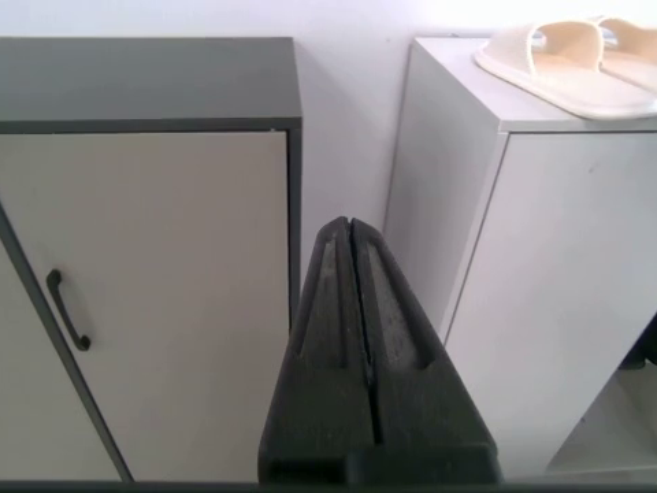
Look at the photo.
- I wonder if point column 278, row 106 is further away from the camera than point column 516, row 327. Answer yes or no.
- no
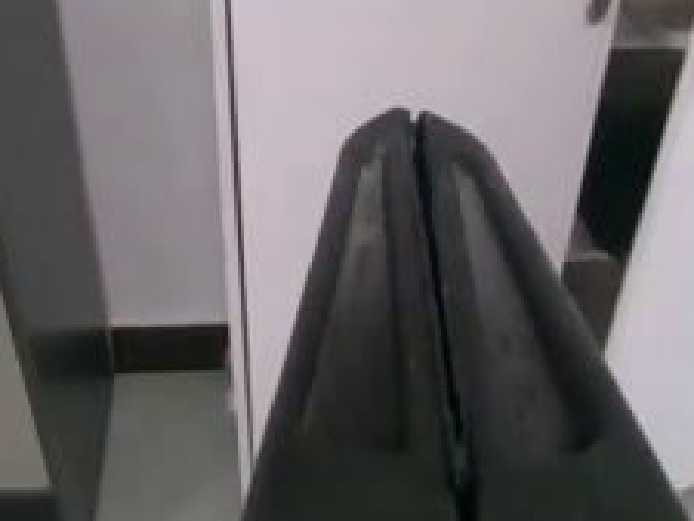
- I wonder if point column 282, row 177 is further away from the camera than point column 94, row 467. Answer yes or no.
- no
